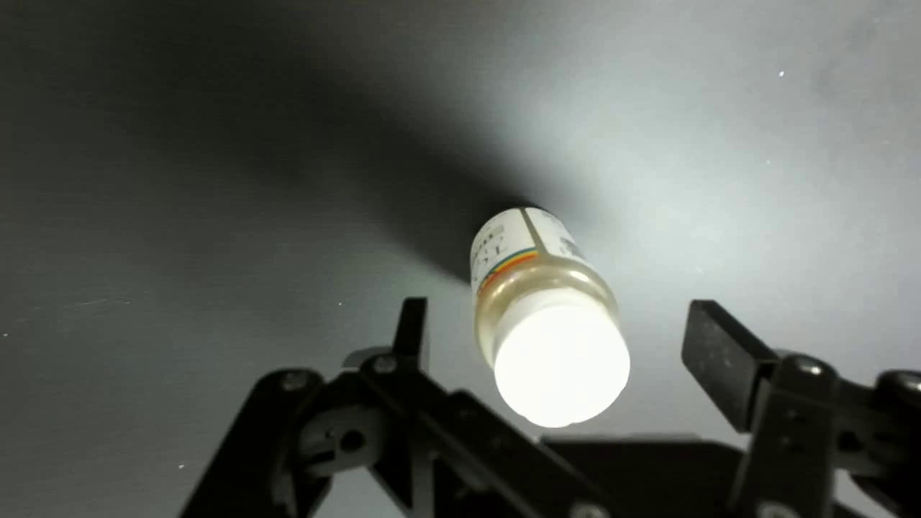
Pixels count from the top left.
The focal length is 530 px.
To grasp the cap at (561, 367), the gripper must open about 4.0 cm.
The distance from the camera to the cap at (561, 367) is 16.0 cm.
